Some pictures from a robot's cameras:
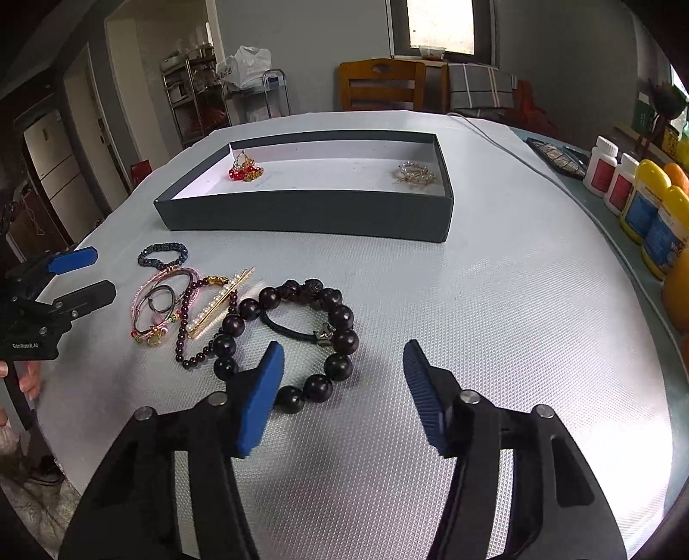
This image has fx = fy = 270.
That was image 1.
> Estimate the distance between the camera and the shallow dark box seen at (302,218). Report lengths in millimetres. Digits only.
206
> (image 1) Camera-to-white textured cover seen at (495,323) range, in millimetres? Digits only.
143
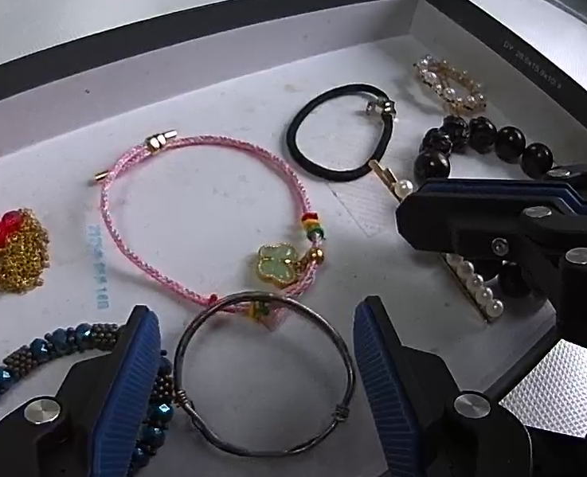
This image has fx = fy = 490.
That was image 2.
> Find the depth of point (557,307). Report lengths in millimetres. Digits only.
91
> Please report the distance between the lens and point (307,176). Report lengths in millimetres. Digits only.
182
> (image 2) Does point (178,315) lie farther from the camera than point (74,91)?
no
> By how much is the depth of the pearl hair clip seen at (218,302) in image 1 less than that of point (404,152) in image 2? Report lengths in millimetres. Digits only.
29
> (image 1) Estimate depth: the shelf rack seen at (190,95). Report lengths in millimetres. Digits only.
1650
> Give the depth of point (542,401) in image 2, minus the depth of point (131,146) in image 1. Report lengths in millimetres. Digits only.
-1374
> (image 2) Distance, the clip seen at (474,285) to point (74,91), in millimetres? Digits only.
161
